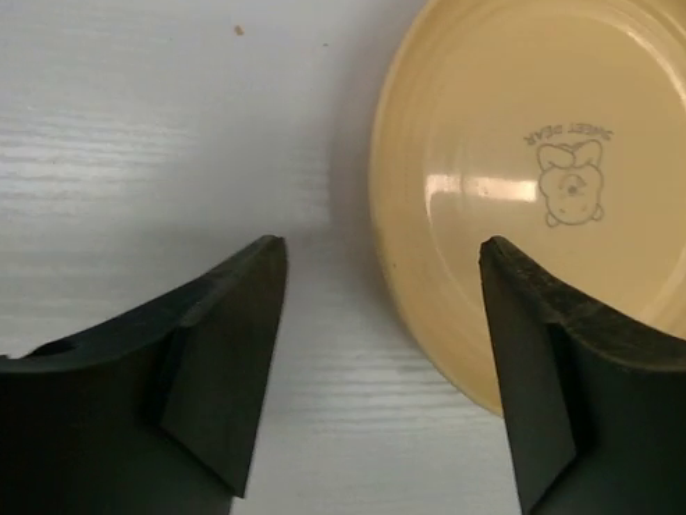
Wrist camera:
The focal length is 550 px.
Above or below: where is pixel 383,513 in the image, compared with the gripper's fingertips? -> below
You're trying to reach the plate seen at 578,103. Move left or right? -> right
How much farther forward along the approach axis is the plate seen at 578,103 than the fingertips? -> 8.9 centimeters
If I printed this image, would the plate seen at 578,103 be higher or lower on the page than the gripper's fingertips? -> higher
